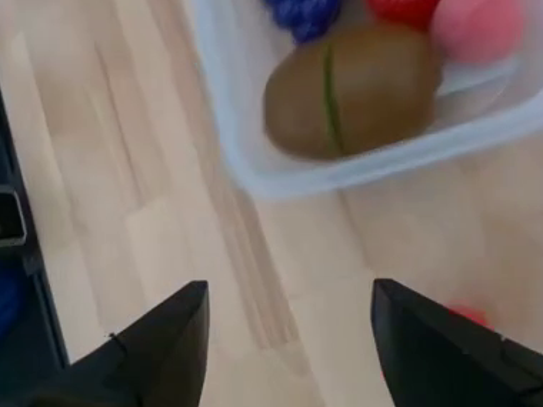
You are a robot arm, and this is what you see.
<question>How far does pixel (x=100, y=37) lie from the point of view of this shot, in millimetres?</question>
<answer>297mm from the camera.</answer>
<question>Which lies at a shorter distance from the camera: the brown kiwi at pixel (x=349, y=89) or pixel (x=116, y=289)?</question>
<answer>The brown kiwi at pixel (x=349, y=89), I think.</answer>
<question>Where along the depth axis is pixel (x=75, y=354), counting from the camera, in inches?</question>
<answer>Close to 12.2in.</answer>
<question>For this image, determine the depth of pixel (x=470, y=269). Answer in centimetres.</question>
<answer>18.3cm or so.</answer>
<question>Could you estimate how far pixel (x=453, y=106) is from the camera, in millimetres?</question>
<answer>187mm, roughly.</answer>
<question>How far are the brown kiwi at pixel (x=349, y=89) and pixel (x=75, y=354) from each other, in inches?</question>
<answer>Somewhere around 10.4in.</answer>
